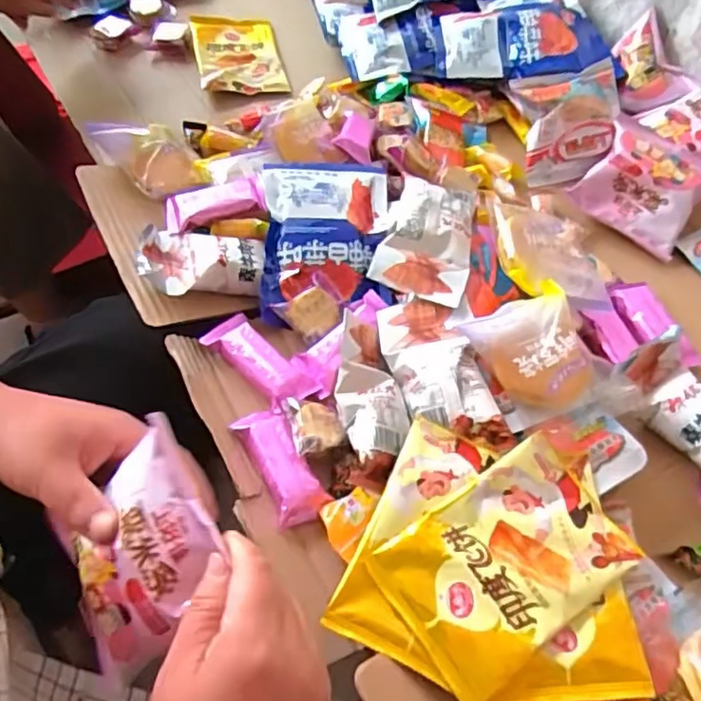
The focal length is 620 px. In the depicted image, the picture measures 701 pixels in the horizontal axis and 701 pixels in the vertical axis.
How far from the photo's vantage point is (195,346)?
0.513 meters

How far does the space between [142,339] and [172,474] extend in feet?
0.626

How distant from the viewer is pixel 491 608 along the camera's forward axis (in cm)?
39.1

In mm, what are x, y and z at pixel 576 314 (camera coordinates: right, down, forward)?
(191, -30, 532)

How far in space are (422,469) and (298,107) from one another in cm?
41.9

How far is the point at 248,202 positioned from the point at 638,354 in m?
0.360

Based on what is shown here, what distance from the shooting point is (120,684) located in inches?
13.83

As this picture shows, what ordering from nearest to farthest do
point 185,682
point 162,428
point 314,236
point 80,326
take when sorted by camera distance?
1. point 185,682
2. point 162,428
3. point 80,326
4. point 314,236

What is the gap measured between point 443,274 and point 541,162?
9.28 inches

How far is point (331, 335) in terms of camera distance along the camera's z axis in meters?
0.516

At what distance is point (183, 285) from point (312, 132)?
0.213m

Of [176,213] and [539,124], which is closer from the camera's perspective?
[176,213]

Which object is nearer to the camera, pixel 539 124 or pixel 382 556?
pixel 382 556

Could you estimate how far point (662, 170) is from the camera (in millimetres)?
600

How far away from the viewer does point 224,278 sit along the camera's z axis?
0.535m

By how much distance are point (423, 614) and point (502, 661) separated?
0.052 m

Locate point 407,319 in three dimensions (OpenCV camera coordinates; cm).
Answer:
(4.6, -2.5, 50.7)

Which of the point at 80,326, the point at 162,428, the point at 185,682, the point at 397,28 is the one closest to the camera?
the point at 185,682

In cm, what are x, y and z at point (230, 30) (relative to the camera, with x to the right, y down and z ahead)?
(-15.4, -40.9, 78.1)

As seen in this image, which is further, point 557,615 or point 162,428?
point 557,615

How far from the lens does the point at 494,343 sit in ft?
1.510

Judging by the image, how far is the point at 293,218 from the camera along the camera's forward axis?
0.562 metres

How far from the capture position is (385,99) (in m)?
0.710
